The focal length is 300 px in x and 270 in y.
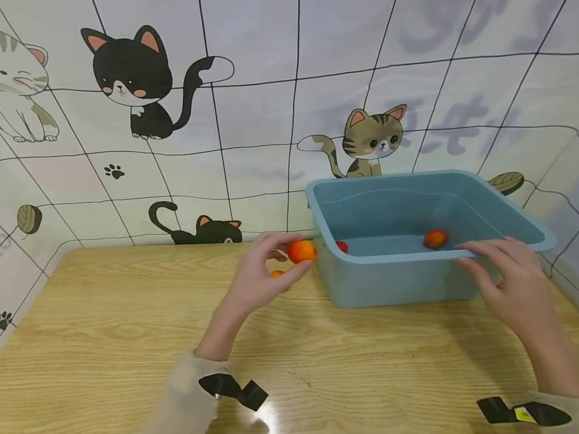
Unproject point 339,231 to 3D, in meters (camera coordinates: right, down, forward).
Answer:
(0.105, 0.035, 0.668)

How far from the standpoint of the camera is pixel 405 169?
2.024 ft

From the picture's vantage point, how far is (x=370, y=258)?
0.451 metres

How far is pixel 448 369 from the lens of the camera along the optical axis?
19.17 inches

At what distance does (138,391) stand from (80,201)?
39.3cm

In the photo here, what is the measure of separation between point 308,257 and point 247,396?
19.5 cm

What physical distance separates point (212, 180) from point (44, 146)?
0.934 ft

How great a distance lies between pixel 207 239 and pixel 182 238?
0.056 meters

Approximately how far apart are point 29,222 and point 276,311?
507 millimetres

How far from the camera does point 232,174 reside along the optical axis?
0.545 meters

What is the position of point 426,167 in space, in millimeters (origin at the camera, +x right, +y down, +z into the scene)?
(257, -105, 621)

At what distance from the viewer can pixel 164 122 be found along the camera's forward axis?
17.35 inches

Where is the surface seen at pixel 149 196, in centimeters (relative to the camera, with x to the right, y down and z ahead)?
(-27.5, -4.5, 56.8)

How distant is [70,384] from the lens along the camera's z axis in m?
0.417

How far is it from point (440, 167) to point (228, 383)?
0.551 meters

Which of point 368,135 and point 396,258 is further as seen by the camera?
point 368,135

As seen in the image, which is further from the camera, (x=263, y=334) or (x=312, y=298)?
(x=312, y=298)

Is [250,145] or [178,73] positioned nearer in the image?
[178,73]

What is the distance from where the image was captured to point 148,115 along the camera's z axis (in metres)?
0.428

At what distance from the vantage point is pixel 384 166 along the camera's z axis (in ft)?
1.998

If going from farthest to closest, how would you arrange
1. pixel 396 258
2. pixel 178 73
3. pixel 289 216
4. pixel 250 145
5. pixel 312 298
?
pixel 289 216
pixel 312 298
pixel 250 145
pixel 396 258
pixel 178 73

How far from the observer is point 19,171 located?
46.8cm

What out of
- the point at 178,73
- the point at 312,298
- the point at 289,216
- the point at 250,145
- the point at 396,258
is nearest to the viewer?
the point at 178,73
